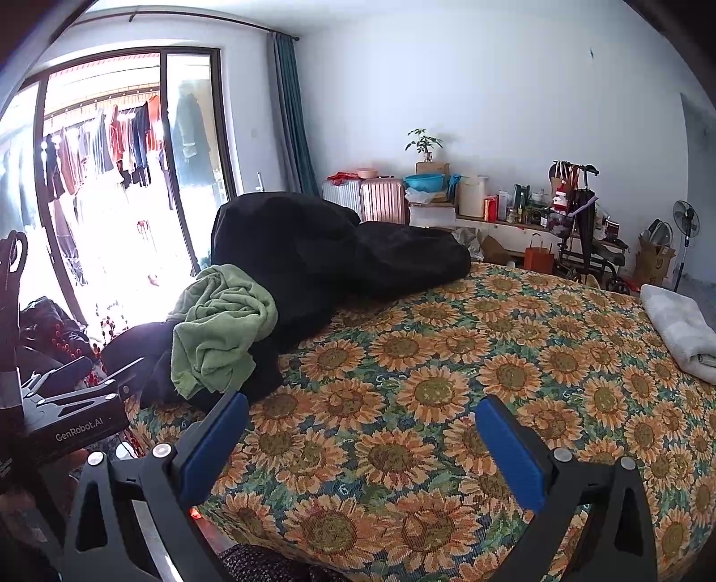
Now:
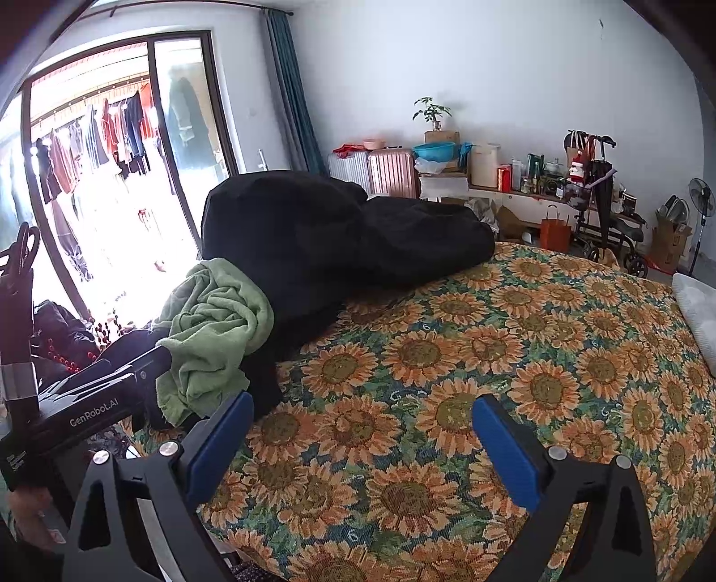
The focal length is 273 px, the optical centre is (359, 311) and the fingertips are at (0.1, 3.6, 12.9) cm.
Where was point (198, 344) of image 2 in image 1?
[217, 325]
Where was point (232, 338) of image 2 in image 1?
[247, 321]
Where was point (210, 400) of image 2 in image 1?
[223, 374]
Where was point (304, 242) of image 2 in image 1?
[303, 255]
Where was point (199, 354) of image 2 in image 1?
[217, 333]
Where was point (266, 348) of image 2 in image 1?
[270, 339]
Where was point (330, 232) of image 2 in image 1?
[328, 246]
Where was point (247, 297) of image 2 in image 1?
[258, 294]
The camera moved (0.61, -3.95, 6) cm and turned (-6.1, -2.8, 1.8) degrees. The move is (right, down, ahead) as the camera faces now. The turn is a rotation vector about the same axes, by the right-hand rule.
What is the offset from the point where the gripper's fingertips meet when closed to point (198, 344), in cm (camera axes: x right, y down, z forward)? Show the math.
Same point in image 1: (217, 325)
Lens distortion: large, but it mostly cancels out here
Corrected for the turn = (217, 325) rotated by (6.1, 2.8, -1.8) degrees = (234, 300)
Disparity in y = 300 - 344 = -44 px
Pixels from centre = 300 - 311 = -11 px
Depth = (focal length * move down - pixels from centre * move ahead) / disparity = (273 * (-3.95) - (-11) * 6) / (-44) = (-1078.35 - (-66)) / (-44) = -1012.35 / (-44) = 23.0 cm
Right of the camera: about -15.7 cm
Down from the camera: about 3.2 cm
Offset = (right, down, depth) - fingertips = (-15.7, 3.2, 23.0) - (0.1, 3.6, 12.9) = (-15.8, -0.4, 10.1) cm
If I closed now, would that point be between the fingertips? no
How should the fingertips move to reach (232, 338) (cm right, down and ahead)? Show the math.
Same point in image 1: (247, 321)
Lens distortion: small
Corrected for the turn = (247, 321) rotated by (6.1, 2.8, -1.8) degrees = (262, 295)
Disparity in y = 295 - 338 = -43 px
Pixels from centre = 295 - 311 = -16 px
Depth = (focal length * move down - pixels from centre * move ahead) / disparity = (273 * (-3.95) - (-16) * 6) / (-43) = (-1078.35 - (-96)) / (-43) = -982.35 / (-43) = 22.8 cm
Right of the camera: about -11.6 cm
Down from the camera: about 2.5 cm
Offset = (right, down, depth) - fingertips = (-11.6, 2.5, 22.8) - (0.1, 3.6, 12.9) = (-11.7, -1.1, 9.9) cm
If I closed now, would that point be between the fingertips? no
